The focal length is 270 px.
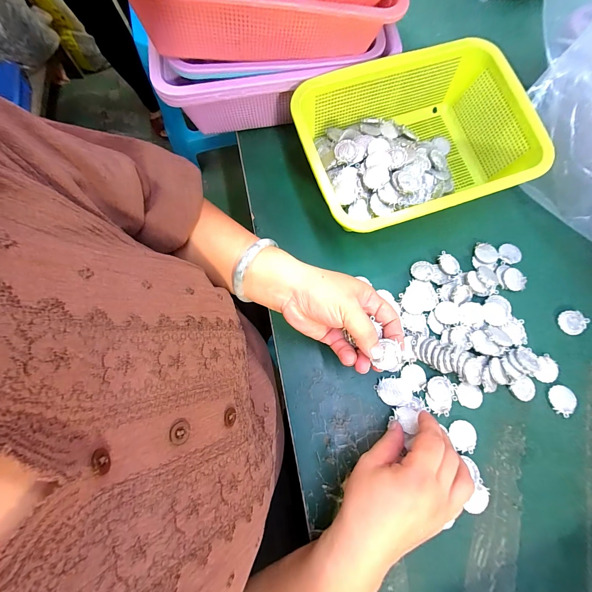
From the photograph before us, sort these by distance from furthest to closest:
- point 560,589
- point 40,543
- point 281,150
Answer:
1. point 281,150
2. point 560,589
3. point 40,543

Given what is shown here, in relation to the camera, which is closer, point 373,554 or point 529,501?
point 373,554

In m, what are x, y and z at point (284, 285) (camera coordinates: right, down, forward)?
(-0.010, -0.010, 0.246)

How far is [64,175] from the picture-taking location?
0.164 metres

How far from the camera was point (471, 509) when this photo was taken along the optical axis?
268 mm

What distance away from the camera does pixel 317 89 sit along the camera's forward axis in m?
0.318

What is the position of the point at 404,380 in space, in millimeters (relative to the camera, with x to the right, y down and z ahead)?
(120, 93, 302)

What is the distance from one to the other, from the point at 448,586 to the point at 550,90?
53.9cm

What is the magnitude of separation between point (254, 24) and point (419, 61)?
0.200 metres

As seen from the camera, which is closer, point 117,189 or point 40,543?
point 40,543

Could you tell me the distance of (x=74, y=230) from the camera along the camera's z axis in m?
0.159

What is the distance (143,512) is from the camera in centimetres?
14.5

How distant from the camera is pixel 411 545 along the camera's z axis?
0.212m

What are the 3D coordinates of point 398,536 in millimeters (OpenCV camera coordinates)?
(76, 179, 204)

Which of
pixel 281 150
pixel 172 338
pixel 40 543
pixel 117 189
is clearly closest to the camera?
pixel 40 543

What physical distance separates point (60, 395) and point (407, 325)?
30.3 cm

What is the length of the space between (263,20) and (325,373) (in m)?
0.377

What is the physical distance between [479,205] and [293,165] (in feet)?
0.858

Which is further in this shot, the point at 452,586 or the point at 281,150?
the point at 281,150

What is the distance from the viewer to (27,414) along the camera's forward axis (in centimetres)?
11.5

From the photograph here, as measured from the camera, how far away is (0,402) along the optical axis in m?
0.109

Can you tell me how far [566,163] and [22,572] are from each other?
0.548 meters

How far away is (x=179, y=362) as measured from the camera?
17.6 centimetres
